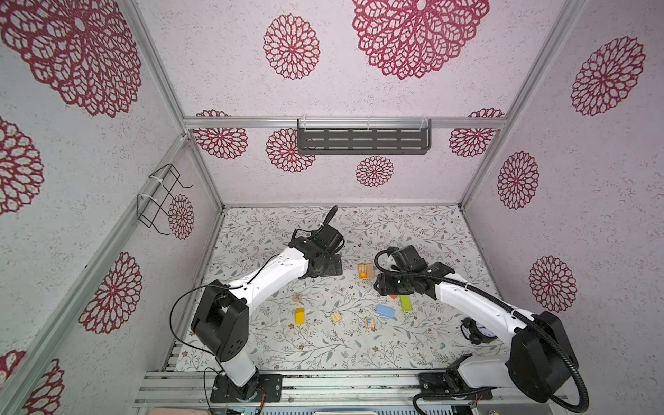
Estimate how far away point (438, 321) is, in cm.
88.4
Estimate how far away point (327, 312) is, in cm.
90.8
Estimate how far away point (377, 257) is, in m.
0.751
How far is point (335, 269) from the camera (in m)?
0.793
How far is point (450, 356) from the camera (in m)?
0.816
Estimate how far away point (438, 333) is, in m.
0.859
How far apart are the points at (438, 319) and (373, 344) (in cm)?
24.9
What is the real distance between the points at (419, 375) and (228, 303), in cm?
61.3
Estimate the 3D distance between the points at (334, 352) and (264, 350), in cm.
22.5
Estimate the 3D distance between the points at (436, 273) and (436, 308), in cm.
37.2
